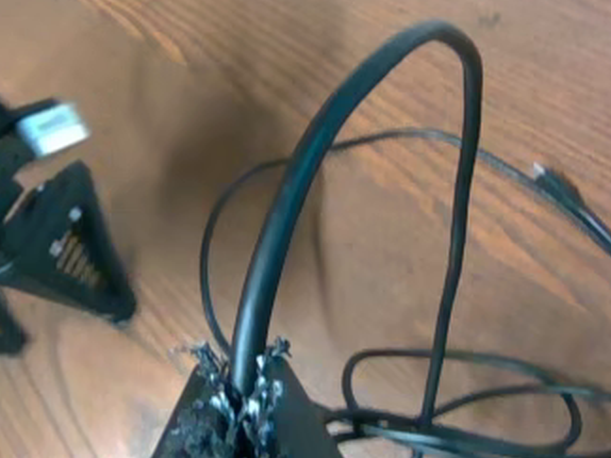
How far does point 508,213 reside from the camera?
393mm

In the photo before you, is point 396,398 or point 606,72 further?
point 606,72

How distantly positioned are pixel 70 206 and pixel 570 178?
29.6 cm

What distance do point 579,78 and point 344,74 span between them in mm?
157

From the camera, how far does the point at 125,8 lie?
557mm

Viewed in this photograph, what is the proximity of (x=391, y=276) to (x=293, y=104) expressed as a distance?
0.510 ft

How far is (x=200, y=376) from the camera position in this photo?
9.2cm

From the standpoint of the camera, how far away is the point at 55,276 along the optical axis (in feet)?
0.834

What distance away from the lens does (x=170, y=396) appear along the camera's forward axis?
39.3 centimetres

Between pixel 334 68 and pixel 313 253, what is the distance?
15.1cm

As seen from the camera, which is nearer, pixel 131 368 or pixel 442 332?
pixel 442 332

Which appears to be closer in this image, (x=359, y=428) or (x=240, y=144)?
(x=359, y=428)

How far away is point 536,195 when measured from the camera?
394mm

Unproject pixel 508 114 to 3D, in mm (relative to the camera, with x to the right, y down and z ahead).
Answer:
(133, -77, 421)

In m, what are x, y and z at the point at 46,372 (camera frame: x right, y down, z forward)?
(-0.184, 0.102, 0.420)

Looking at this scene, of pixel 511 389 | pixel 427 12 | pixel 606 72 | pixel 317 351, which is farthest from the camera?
pixel 427 12

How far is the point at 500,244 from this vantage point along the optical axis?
0.387 meters

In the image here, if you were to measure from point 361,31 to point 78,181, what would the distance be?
0.289 metres

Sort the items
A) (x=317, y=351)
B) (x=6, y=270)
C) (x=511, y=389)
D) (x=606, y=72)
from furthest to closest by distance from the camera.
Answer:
(x=606, y=72) → (x=317, y=351) → (x=511, y=389) → (x=6, y=270)

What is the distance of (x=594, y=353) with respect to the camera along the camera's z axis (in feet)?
1.155

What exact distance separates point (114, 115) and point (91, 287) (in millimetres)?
265

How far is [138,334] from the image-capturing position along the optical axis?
0.416 metres

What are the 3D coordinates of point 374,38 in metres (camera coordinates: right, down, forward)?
(0.052, -0.147, 0.473)
